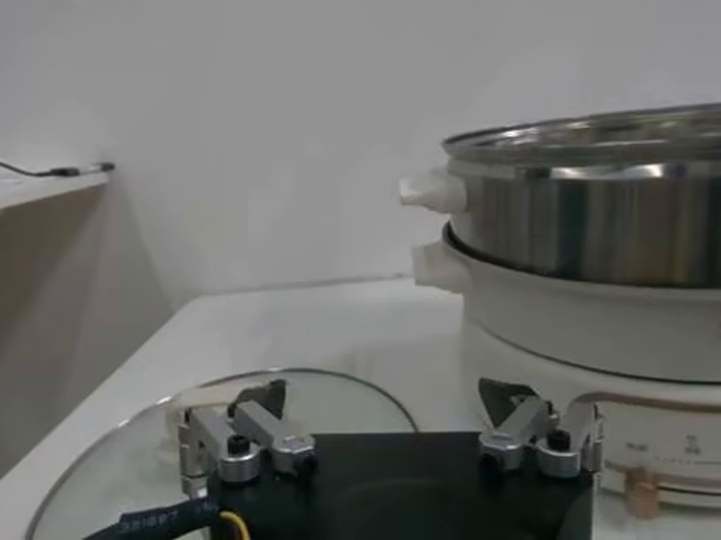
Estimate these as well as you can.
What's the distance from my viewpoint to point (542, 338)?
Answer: 29.5 centimetres from the camera.
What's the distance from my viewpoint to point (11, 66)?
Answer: 67.6 centimetres from the camera.
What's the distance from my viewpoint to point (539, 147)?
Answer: 26.1 centimetres from the camera.
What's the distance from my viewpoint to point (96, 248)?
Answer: 74.6 centimetres from the camera.
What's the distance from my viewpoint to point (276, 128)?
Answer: 68.2 centimetres from the camera.
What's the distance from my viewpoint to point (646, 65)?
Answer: 62.2 centimetres from the camera.
